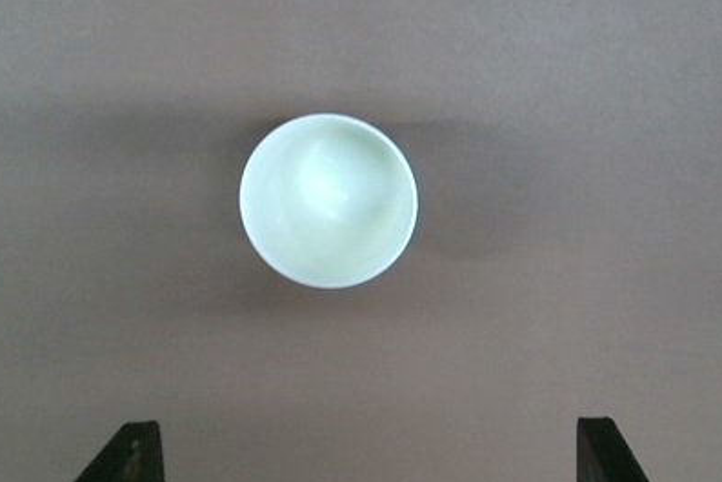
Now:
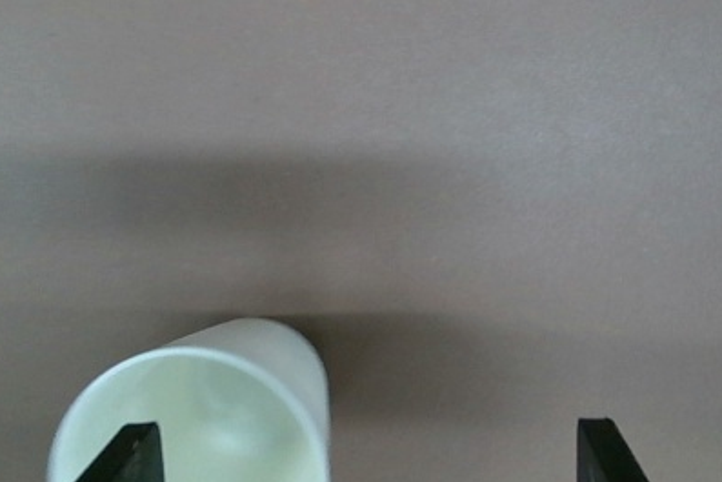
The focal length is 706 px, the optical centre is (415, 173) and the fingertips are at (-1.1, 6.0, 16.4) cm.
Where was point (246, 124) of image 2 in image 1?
out of view
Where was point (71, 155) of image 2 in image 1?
[211, 8]
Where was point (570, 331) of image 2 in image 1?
[577, 135]
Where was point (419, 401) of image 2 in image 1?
[467, 182]
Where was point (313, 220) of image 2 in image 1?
[389, 54]
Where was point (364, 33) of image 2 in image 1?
out of view
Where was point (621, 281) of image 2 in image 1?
[614, 97]
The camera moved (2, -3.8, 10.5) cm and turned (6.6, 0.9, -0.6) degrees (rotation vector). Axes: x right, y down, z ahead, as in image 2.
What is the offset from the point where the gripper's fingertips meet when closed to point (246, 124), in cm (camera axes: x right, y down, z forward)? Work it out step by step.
Match in image 1: out of view, so can't triangulate
Depth ≈ 26.9 cm
Right of the camera = (x − centre x) × depth ÷ focal length = (246 − 415) × 26.9 ÷ 706 = -6.4 cm
Down from the camera = (y − centre y) × depth ÷ focal length = (124 − 173) × 26.9 ÷ 706 = -1.9 cm
Offset = (right, down, depth) − fingertips = (-6.4, -1.9, 26.9) − (-1.1, 6.0, 16.4) = (-5.3, -7.9, 10.5) cm
Between the fingers? no
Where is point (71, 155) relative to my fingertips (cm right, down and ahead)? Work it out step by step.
Match in image 1: (211, 8)
Lens distortion: small
With the camera's turn undone = (211, 8) rotated by (-6.6, -0.9, 0.6) degrees = (204, 89)
Shift in x = 204 − 71 = 133 px
Pixels from centre = 204 − 415 = -211 px
Depth = (focal length × move right − pixels from centre × move ahead) ÷ shift = (706 × 2 − (-211) × 10.5) ÷ 133 = (1412 − (-2215.5)) ÷ 133 = 3627.5 ÷ 133 = 27.3 cm
Right of the camera = (x − centre x) × depth ÷ focal length = (71 − 415) × 27.3 ÷ 706 = -13.3 cm
Down from the camera = (y − centre y) × depth ÷ focal length = (155 − 173) × 27.3 ÷ 706 = -0.7 cm
Offset = (right, down, depth) − fingertips = (-13.3, -0.7, 27.3) − (-1.1, 6.0, 16.4) = (-12.2, -6.7, 10.9) cm
Between the fingers? no
